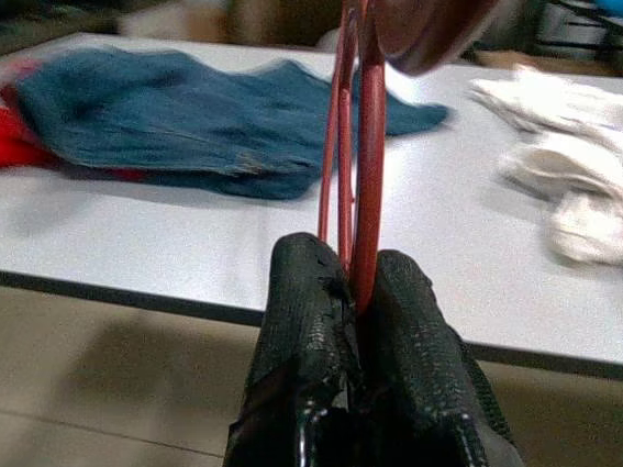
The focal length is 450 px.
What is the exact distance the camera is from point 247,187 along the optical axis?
1.222ft

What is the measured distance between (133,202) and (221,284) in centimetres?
12.6

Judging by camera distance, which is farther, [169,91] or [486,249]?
[169,91]

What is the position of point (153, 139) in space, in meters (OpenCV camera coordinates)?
(-0.132, -0.078, 0.368)

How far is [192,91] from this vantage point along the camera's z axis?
46.3cm

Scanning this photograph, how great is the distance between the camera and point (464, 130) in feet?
1.790

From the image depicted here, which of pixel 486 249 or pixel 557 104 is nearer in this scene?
pixel 486 249

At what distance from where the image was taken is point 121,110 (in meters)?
0.376

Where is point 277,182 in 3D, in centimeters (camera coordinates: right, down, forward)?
(-2.9, -4.2, 37.4)

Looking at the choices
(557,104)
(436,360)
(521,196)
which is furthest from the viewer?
(557,104)

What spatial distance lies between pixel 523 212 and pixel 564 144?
0.072 m

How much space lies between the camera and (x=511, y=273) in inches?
12.47

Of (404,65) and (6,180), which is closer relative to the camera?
(404,65)

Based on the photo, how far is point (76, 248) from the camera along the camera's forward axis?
0.309 m

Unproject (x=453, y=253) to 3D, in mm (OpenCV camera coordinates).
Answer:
(106, 15, 333)

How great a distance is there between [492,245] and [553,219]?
0.246 ft

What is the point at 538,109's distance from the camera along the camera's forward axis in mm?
543

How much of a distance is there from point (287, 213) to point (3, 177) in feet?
0.820

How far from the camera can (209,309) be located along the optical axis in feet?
0.899

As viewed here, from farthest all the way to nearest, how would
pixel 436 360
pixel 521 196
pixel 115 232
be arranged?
1. pixel 521 196
2. pixel 115 232
3. pixel 436 360

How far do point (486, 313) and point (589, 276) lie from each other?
0.097 metres

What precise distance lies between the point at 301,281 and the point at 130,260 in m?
0.260

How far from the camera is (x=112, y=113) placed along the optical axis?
37.4 cm
